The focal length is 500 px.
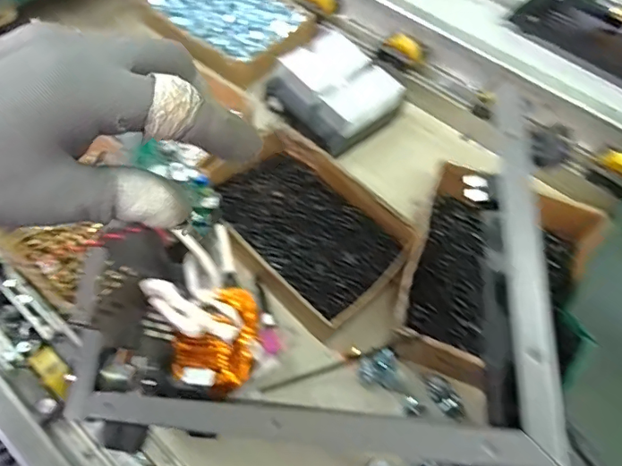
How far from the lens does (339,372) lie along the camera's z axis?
0.465m

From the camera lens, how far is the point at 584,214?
553mm

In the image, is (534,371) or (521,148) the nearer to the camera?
(534,371)

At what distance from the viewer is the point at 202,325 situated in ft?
1.077

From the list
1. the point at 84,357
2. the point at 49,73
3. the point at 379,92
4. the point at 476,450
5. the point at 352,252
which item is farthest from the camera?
the point at 379,92

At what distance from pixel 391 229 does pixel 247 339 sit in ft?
0.716

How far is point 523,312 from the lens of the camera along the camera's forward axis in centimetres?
26.0

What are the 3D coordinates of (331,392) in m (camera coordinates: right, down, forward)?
(0.018, 0.144, 0.463)

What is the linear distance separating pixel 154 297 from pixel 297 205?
25.0cm

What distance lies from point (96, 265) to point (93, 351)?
0.187 feet

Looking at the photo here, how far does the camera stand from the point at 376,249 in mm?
535

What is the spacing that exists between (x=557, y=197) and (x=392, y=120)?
0.696 ft

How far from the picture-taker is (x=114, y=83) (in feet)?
0.580

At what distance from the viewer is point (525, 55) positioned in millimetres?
640

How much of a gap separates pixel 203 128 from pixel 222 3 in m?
0.578

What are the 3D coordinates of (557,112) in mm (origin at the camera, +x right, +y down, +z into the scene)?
(293, -146, 612)

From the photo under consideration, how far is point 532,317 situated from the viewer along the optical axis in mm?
258

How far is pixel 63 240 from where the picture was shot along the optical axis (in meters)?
0.496

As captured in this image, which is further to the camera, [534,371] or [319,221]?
[319,221]

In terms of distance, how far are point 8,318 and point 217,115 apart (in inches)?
14.54

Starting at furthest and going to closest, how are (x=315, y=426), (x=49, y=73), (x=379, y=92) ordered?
(x=379, y=92)
(x=315, y=426)
(x=49, y=73)

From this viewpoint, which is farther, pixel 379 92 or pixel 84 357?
pixel 379 92

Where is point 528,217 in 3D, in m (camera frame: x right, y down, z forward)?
(0.115, -0.009, 0.275)
